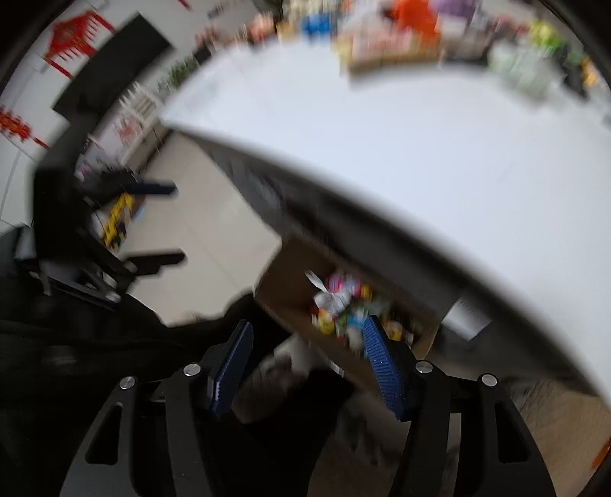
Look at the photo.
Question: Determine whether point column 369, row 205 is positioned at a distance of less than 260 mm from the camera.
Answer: yes

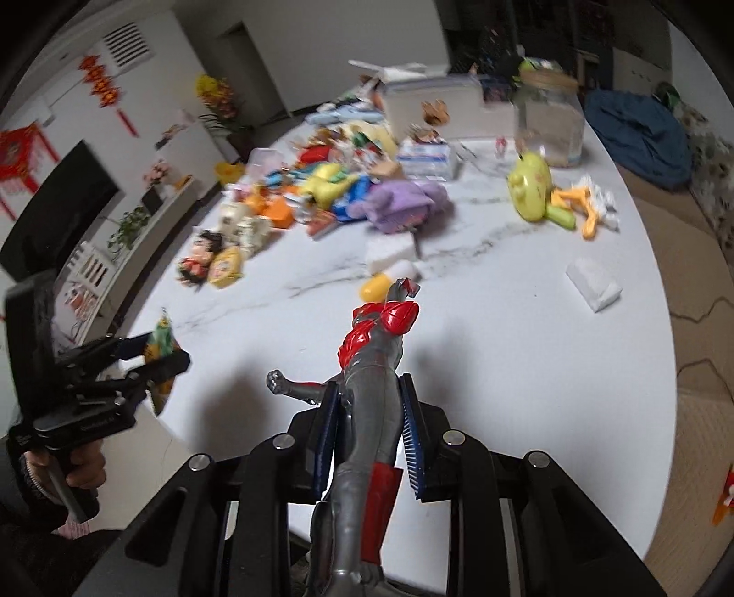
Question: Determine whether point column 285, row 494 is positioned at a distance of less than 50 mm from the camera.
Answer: no

